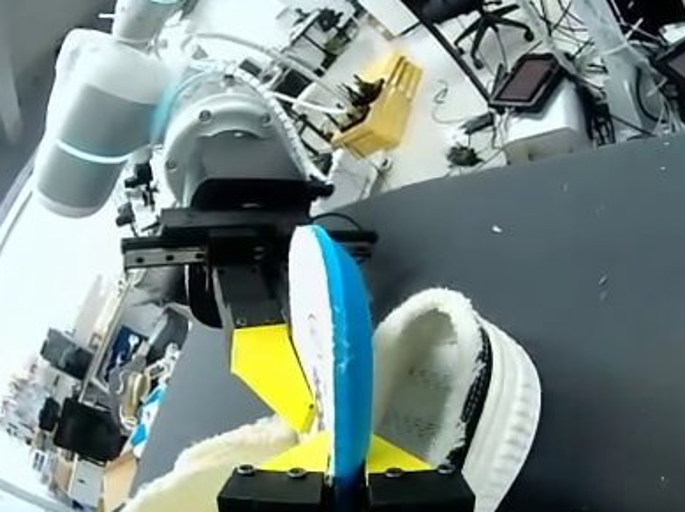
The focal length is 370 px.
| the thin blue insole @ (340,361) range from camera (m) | 0.08 |
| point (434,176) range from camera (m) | 1.69 |
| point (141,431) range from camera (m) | 1.12 |
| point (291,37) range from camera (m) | 5.35 |
